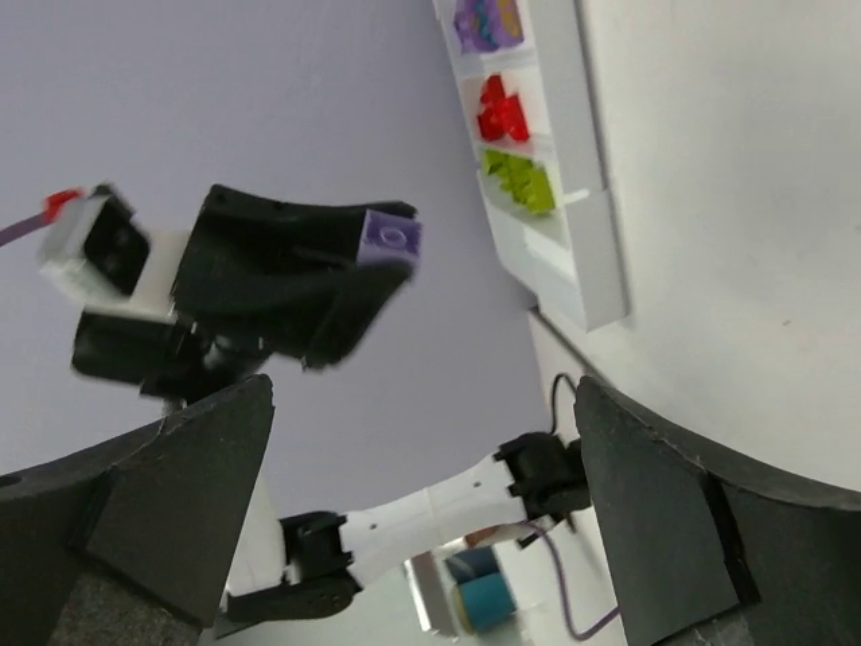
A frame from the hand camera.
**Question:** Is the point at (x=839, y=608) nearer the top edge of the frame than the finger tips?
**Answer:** No.

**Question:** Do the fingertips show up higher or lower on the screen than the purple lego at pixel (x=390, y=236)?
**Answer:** In the 2D image, the fingertips appear lower than the purple lego at pixel (x=390, y=236).

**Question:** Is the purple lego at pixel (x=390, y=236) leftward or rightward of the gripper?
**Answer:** Left, no doubt.

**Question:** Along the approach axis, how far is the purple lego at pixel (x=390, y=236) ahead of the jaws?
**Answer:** The purple lego at pixel (x=390, y=236) is 13.7 centimeters ahead.

